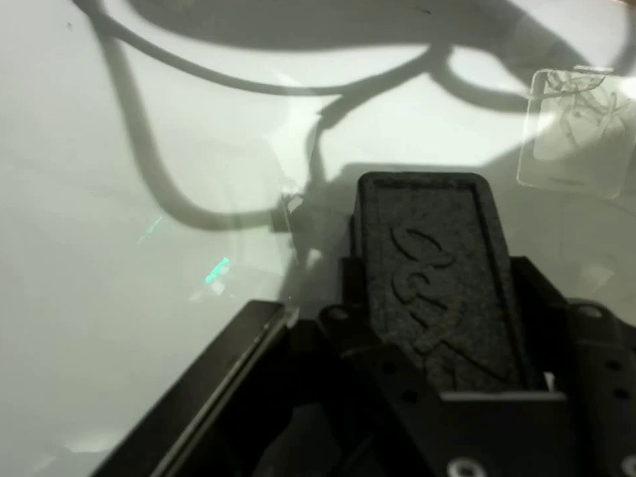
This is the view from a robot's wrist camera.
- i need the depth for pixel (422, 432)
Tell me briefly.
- Pixel (422, 432) sits about 7.4cm away.
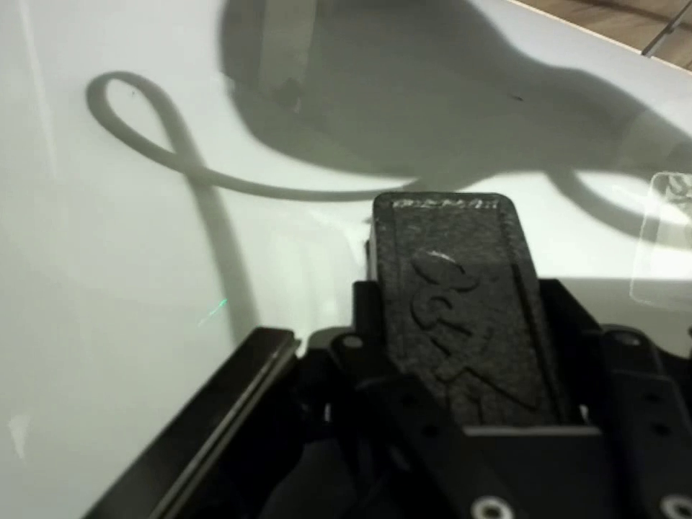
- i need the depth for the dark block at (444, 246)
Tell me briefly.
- The dark block at (444, 246) sits about 16.4cm away.
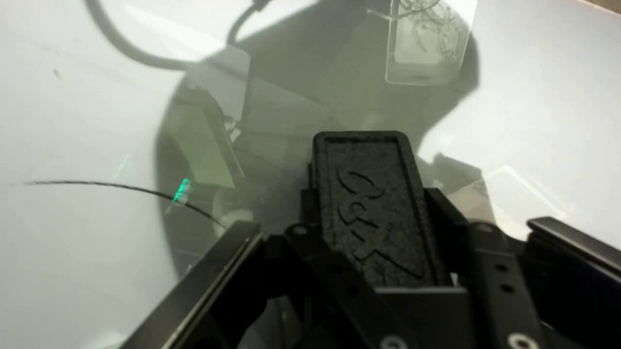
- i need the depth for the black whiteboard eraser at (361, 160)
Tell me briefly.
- The black whiteboard eraser at (361, 160) sits about 16.9cm away.
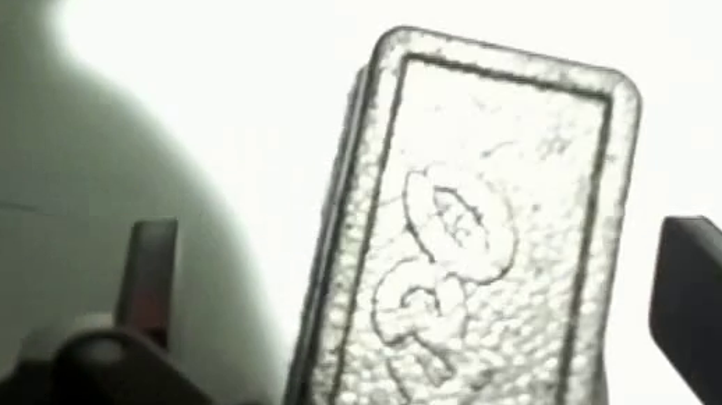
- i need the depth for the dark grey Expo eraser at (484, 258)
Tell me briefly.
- The dark grey Expo eraser at (484, 258) sits about 21.0cm away.
